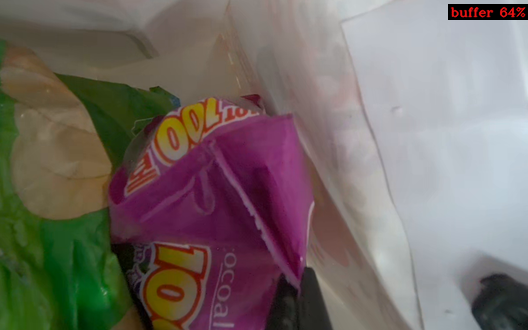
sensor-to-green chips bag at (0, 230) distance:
4.2 inches
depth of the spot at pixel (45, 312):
4.3 inches
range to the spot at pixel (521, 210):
2.7 inches
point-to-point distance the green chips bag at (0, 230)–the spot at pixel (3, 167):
0.7 inches
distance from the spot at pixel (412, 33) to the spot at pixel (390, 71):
0.4 inches
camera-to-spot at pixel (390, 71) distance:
2.8 inches
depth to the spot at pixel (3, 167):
4.2 inches
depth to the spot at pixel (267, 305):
3.9 inches
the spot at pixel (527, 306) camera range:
3.0 inches
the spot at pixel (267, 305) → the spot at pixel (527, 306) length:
2.8 inches
